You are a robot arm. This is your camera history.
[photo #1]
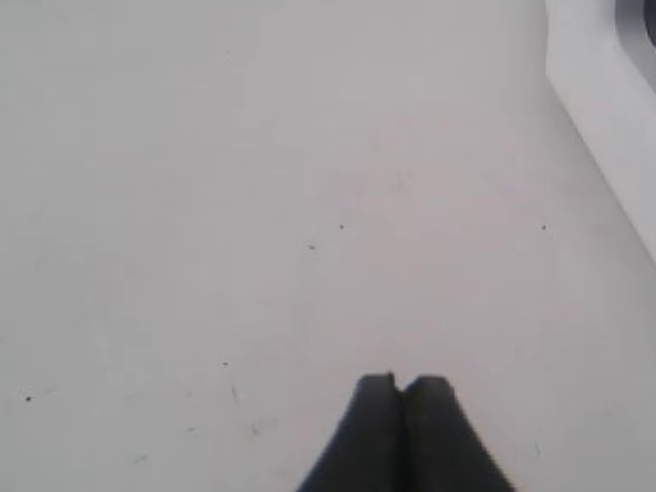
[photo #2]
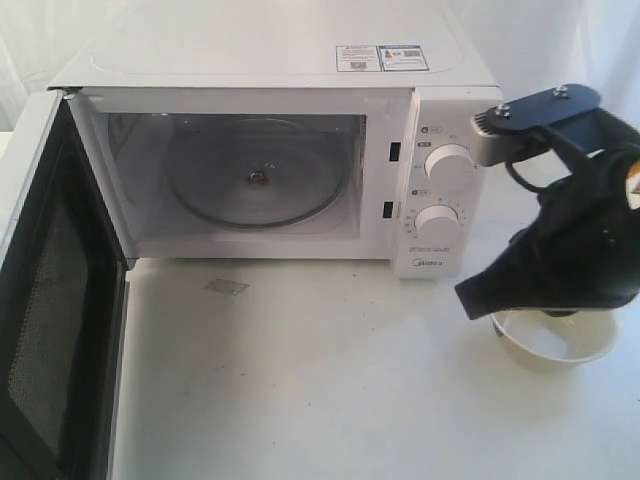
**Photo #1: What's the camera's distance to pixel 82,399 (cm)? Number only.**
29.2

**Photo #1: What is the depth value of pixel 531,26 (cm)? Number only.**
43.0

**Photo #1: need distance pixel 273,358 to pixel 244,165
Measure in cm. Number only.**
11.0

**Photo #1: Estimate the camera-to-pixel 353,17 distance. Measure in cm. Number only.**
45.3

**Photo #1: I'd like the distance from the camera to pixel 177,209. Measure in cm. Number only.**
35.7

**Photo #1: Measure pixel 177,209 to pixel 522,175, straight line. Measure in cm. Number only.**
14.7

